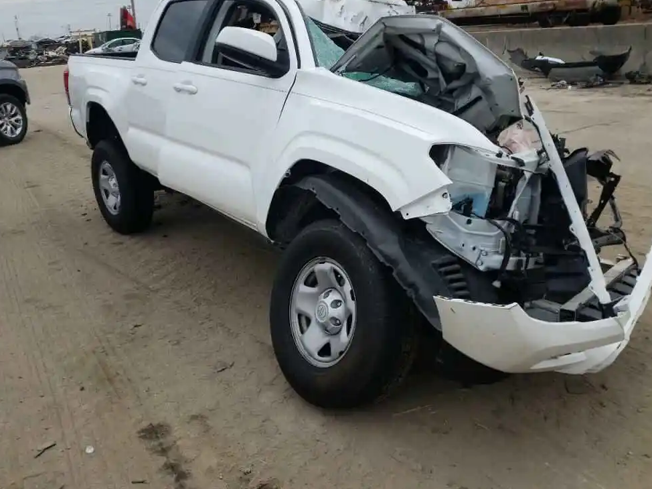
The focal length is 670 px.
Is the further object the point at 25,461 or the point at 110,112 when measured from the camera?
the point at 110,112

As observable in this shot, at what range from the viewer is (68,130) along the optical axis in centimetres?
1304

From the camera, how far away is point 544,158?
10.3ft

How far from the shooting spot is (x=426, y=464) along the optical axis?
121 inches

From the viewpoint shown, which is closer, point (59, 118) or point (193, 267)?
point (193, 267)

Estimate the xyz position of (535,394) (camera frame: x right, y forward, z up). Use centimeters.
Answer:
(111, 354, -80)

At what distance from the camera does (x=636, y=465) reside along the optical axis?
296 centimetres

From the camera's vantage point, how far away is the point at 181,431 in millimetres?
3398

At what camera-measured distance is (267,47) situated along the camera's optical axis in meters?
3.68

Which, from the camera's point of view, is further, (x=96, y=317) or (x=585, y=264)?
(x=96, y=317)

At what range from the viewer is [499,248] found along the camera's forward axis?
9.58ft

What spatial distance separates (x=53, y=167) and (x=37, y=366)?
631cm

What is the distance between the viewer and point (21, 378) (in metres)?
3.96

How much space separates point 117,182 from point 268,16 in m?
2.33

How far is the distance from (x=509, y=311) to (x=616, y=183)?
1.52m

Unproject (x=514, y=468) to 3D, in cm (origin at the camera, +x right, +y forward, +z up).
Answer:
(85, 301, -101)

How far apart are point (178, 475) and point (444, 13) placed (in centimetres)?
2048

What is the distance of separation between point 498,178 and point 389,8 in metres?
2.35

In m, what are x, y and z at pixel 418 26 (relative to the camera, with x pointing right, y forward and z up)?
(0.51, 3.66, 1.20)

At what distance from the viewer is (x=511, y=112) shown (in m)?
3.28

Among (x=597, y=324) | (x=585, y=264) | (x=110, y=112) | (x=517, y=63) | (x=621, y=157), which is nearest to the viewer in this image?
(x=597, y=324)

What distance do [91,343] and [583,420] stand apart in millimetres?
2981

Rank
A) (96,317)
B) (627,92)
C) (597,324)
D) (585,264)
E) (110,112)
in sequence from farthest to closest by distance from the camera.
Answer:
(627,92) > (110,112) > (96,317) > (585,264) > (597,324)
